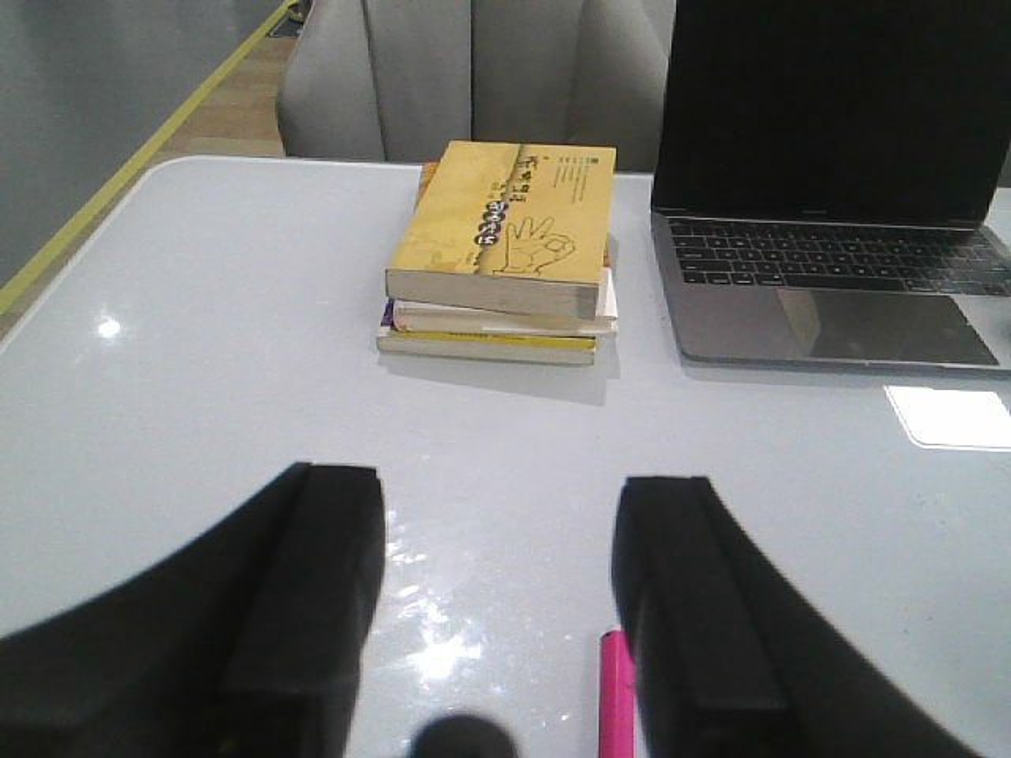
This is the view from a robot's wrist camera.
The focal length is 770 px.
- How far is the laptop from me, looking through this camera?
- Around 68.7 cm.
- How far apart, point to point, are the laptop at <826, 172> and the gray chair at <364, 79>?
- Around 56.6 cm.
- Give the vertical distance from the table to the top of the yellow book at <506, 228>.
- Around 7.0 cm.
